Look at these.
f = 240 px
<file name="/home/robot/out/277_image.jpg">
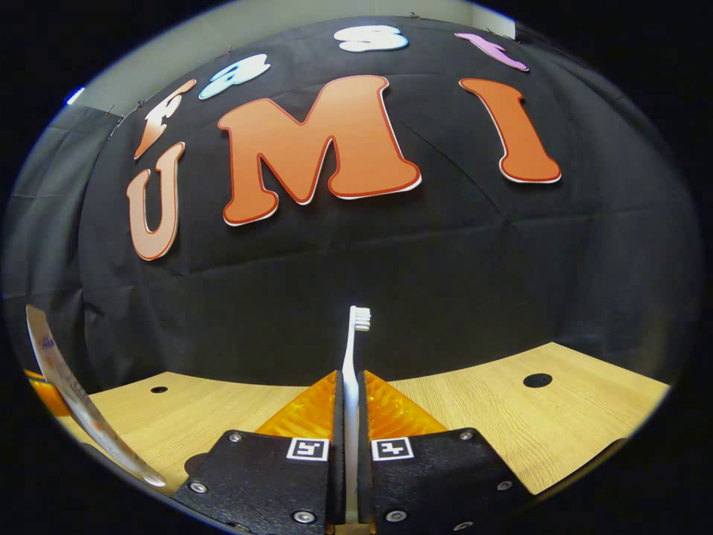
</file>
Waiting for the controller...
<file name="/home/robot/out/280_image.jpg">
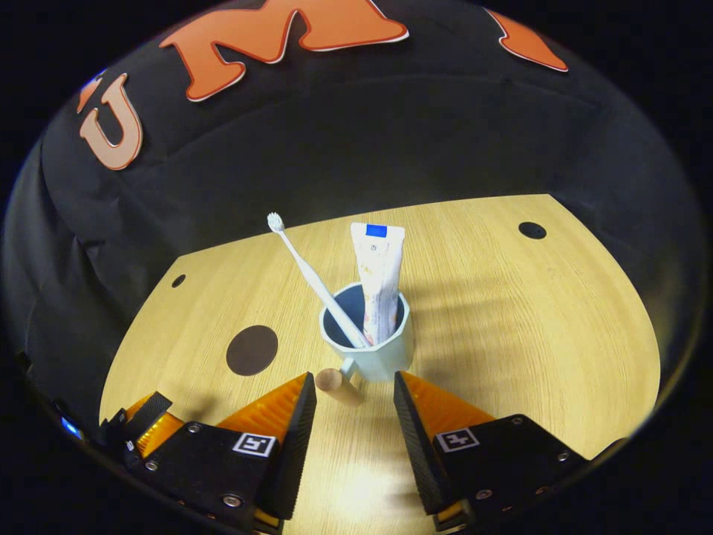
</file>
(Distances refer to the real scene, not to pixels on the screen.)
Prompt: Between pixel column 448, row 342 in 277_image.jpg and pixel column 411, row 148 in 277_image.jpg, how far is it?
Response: 15.2 inches

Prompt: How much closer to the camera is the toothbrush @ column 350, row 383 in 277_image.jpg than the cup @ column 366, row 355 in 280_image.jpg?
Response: 1.7 inches

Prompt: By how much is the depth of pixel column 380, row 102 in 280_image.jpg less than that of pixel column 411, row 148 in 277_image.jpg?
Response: 2.7 inches

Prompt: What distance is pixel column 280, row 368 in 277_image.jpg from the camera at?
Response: 16.5 inches

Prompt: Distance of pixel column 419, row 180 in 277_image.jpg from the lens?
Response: 14.1 inches

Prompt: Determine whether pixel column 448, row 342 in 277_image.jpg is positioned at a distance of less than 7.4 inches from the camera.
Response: No

